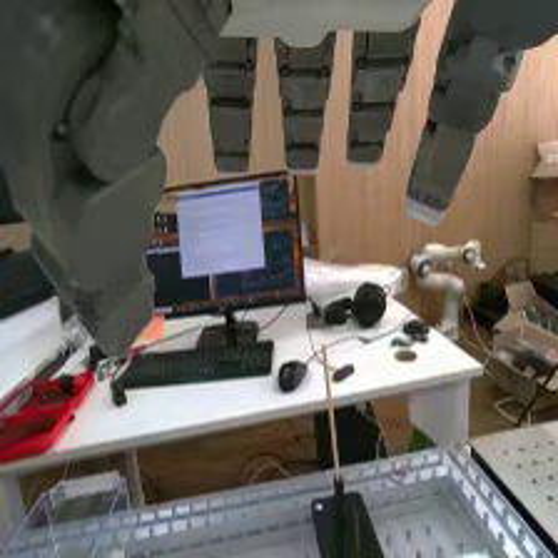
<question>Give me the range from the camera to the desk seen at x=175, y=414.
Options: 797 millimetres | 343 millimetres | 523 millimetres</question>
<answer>797 millimetres</answer>
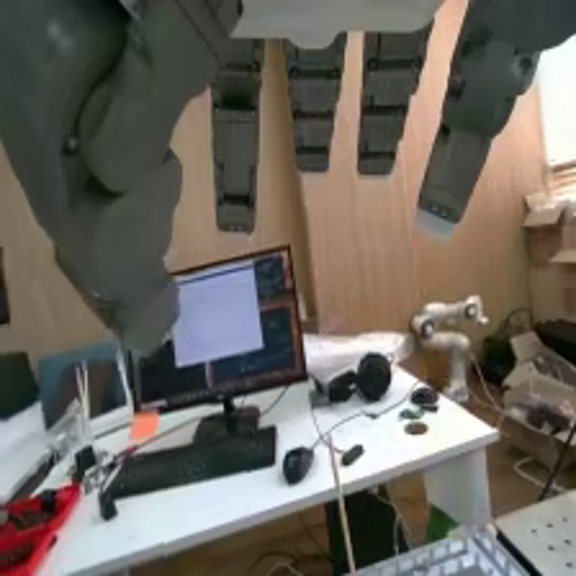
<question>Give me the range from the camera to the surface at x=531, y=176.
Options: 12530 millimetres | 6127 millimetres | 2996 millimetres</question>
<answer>2996 millimetres</answer>
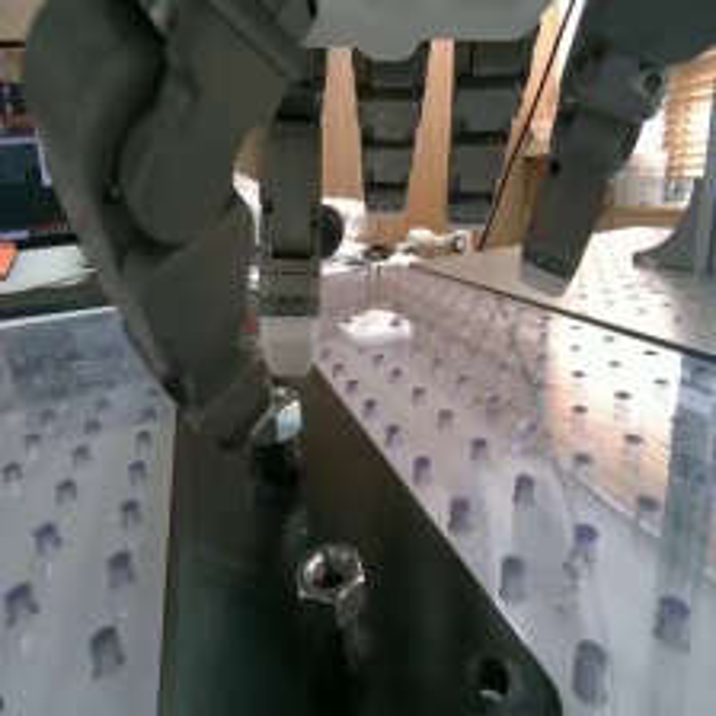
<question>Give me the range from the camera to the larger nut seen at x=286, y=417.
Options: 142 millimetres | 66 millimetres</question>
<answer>142 millimetres</answer>
